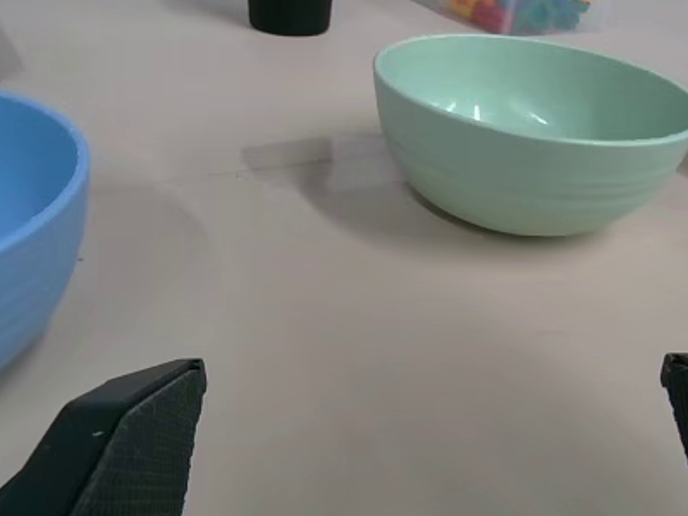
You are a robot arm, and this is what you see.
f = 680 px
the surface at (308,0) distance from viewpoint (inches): 20.9
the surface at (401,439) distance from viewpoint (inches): 7.4
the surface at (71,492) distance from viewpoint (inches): 2.4
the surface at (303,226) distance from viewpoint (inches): 11.5
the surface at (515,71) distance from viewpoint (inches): 13.6
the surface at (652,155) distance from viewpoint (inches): 9.5
